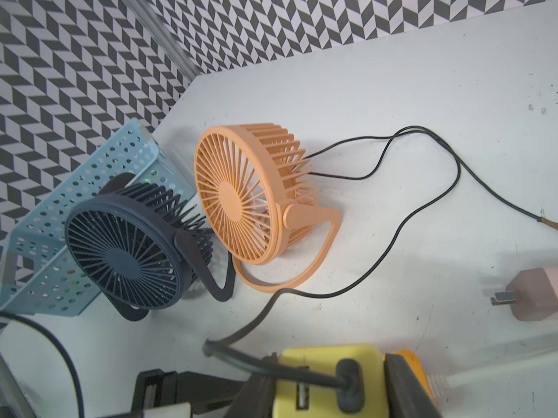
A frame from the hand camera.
Input: Give me the range from the camera to the orange fan. Answer in a sentence.
Output: Measured from the camera, the orange fan is 21 centimetres away.
Input: Give me the longest visible dimension of the orange fan. Answer in a sentence.
Output: End to end, the orange fan spans about 16 centimetres.
